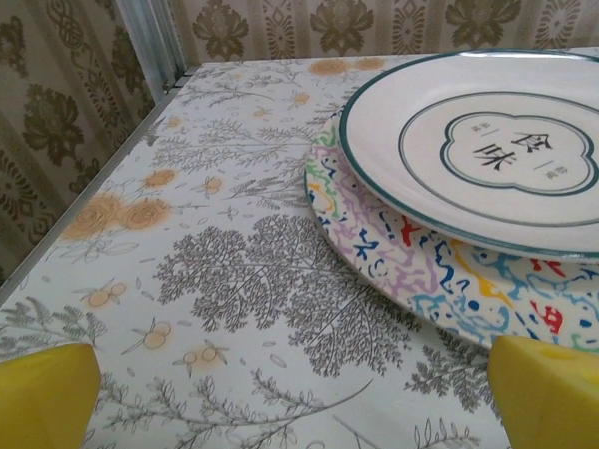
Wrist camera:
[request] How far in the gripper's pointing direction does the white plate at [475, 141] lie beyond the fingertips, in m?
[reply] 0.166 m.
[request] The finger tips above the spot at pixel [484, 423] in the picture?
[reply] Yes.
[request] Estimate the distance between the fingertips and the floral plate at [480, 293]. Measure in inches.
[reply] 4.5 in.
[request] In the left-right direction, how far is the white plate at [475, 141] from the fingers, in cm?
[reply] 11.7 cm right.
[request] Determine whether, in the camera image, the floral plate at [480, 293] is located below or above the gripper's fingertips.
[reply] Above.
